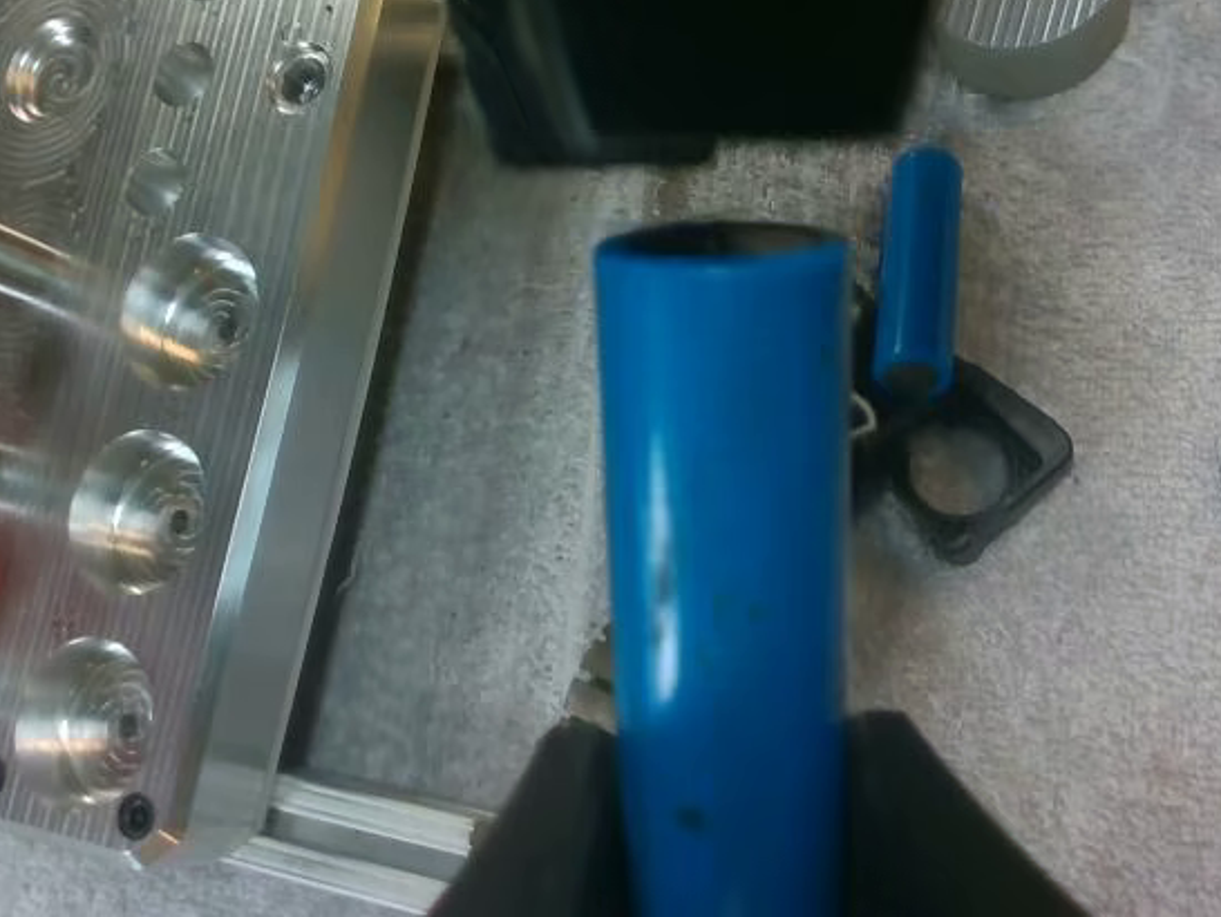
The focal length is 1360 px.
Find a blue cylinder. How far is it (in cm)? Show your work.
Pixel: (917, 285)
Endpoints: (910, 402), (925, 147)
Size in pixels = sqrt((925 - 910)^2 + (402 - 147)^2) = 255 px
Real size ≈ 6.1 cm
Distance = focal length * real size / size in pixels = 1360 * 6.1 / 255 = 32.5 cm
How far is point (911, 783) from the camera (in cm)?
7.6
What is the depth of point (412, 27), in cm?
37.0
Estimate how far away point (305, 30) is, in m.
0.356
